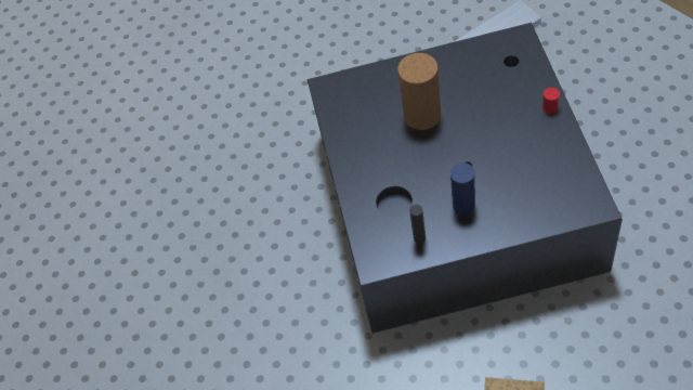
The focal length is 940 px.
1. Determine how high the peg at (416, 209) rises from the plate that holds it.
2 centimetres
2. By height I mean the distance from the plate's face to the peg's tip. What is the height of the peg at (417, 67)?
3 centimetres
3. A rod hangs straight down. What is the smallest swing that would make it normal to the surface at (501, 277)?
90 degrees
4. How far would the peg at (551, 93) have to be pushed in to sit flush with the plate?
1 centimetre
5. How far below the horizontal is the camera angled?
56 degrees
